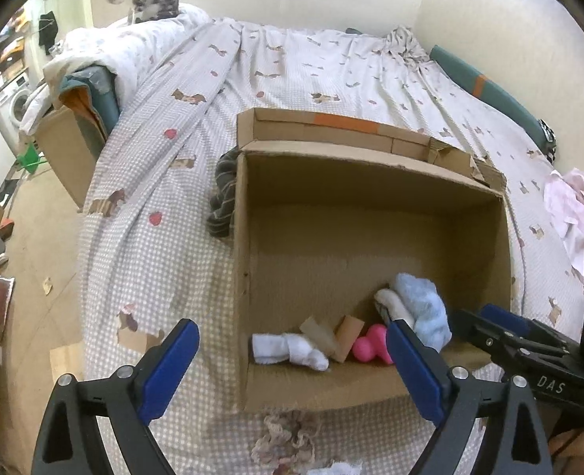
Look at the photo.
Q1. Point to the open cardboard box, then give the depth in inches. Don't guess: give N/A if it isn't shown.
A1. x=374, y=180, 7.9 inches

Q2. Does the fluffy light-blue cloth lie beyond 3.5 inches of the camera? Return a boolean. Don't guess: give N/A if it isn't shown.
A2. True

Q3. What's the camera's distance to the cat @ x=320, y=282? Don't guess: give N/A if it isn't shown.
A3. N/A

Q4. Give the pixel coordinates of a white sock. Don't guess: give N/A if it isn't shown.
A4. x=289, y=348

